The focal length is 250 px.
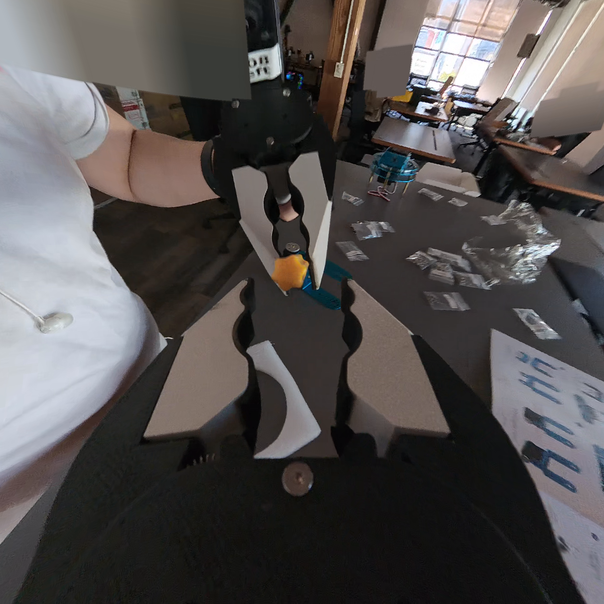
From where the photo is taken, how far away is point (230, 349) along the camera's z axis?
0.086m

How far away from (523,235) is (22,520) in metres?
0.936

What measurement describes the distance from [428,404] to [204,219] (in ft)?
8.531

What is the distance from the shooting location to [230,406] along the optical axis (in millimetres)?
68

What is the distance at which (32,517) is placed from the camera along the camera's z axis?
0.605 feet

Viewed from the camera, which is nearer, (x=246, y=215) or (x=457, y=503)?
(x=457, y=503)

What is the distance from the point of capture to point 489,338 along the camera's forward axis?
37.8 centimetres

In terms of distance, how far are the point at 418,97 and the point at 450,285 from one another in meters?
4.416

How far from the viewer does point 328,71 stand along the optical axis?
9.871 feet

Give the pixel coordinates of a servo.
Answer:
[293,248]

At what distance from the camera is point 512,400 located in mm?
298

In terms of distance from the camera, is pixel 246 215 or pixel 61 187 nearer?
pixel 246 215

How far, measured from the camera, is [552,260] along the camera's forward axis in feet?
1.887

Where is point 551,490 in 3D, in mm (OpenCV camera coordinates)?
(241, 182, 244)

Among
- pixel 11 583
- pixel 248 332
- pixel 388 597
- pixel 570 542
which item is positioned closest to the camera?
pixel 388 597

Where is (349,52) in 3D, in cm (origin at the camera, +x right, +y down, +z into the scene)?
(52.9, -281.0, 284.9)

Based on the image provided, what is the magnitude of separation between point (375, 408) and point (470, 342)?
375 mm

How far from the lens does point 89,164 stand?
321 millimetres
